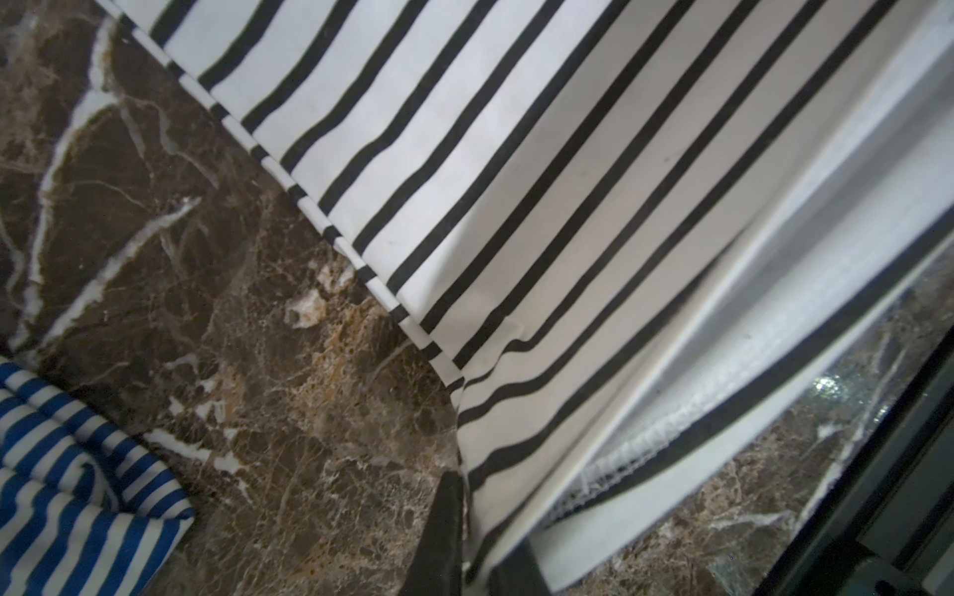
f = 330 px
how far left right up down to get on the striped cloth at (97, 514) 12.6cm to the left, 2.3cm down
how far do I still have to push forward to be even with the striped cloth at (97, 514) About 0.7cm
